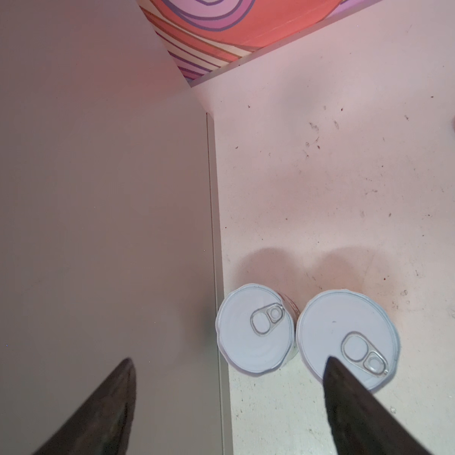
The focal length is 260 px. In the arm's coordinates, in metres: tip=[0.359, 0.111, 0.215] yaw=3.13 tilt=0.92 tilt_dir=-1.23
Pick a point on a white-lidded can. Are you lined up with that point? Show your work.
White-lidded can: pixel (256, 321)
Where the gripper would land if lowered straight down: (290, 350)
Error right in the picture ≈ -0.029 m
Error up in the picture ≈ 0.023 m
Picture right, in the arm's axes = (cos(yaw), sin(yaw)) = (cos(3.13), sin(3.13)) = (-1.000, 0.012)
Picture up, in the arm's axes = (-sin(yaw), cos(yaw)) = (-0.012, -1.000)
Move = error right × picture right + error up × picture up = -0.029 × (-1.000, 0.012) + 0.023 × (-0.012, -1.000) = (0.029, -0.023) m
Goal = tip + move = (0.359, 0.111) + (0.029, -0.023) = (0.388, 0.088) m
Length of the move = √(0.029² + (-0.023)²) = 0.037 m
Lined up (within 0.02 m)? 0.037 ≥ 0.02, so no
